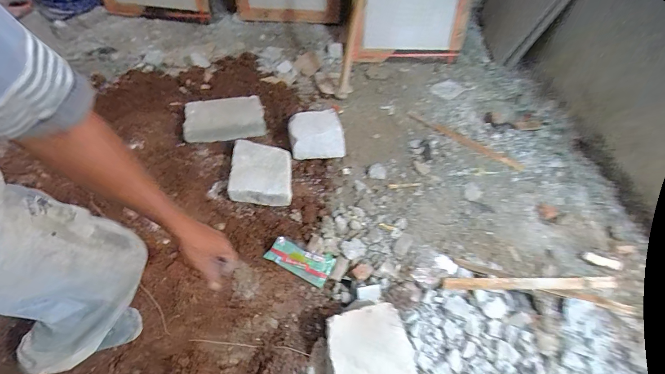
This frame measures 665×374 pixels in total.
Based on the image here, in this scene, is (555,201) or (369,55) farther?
(369,55)

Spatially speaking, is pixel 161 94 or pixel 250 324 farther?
pixel 161 94

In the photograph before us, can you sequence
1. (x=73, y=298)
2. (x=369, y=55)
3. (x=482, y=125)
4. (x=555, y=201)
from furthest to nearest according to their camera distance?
(x=369, y=55) > (x=482, y=125) > (x=555, y=201) > (x=73, y=298)

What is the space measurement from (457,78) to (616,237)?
1023mm

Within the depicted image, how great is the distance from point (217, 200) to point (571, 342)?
3.784 feet

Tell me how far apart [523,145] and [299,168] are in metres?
0.968

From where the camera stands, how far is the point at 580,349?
0.863 m

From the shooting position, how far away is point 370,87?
158.2cm

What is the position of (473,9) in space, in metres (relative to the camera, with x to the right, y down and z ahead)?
(0.744, -0.939, 1.665)

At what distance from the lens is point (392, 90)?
64.06 inches

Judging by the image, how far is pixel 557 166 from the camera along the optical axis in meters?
1.283

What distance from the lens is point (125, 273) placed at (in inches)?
21.91

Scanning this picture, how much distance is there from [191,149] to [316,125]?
500mm

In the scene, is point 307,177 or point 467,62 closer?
point 307,177

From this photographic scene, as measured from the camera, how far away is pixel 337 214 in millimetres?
1107

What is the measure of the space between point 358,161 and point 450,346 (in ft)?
2.346

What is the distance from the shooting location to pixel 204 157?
120.8 centimetres

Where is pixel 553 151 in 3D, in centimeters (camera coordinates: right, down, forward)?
(94.2, -15.2, 134.2)

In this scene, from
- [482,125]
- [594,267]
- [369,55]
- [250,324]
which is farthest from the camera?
[369,55]

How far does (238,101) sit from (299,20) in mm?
856

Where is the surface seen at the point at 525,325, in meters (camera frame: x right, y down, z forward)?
(0.546, 0.392, 0.895)

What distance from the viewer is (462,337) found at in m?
0.863

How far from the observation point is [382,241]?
1025 millimetres
